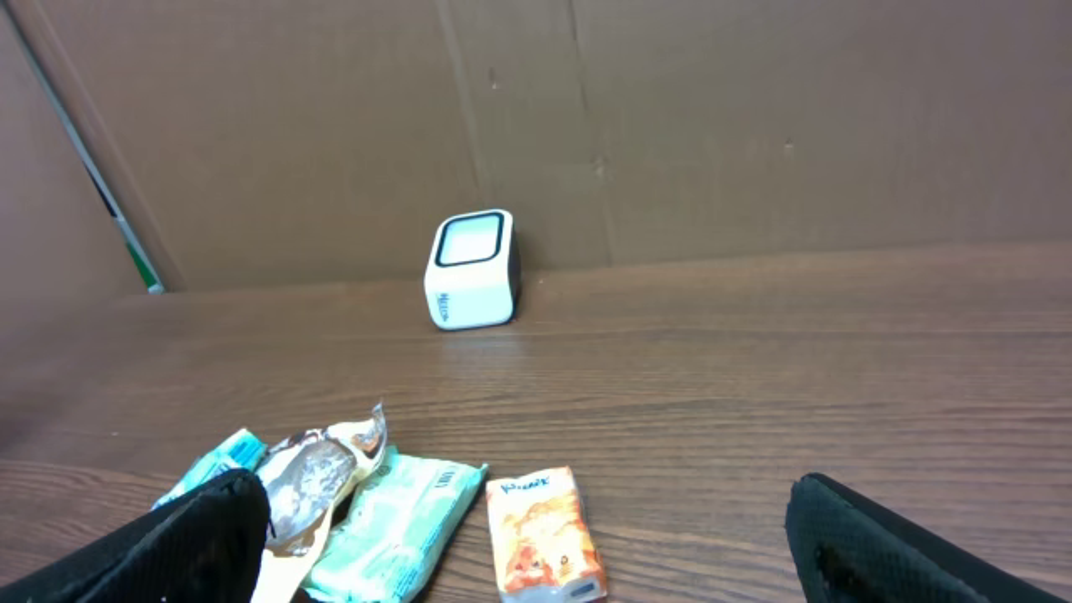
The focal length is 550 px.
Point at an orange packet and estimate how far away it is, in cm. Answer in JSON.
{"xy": [543, 535], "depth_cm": 27.7}
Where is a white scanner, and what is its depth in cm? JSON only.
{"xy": [473, 267], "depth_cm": 54.9}
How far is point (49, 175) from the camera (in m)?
0.877
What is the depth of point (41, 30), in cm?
77.5
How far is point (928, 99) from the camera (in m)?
0.472
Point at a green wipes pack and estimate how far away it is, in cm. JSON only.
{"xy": [394, 523], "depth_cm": 31.1}
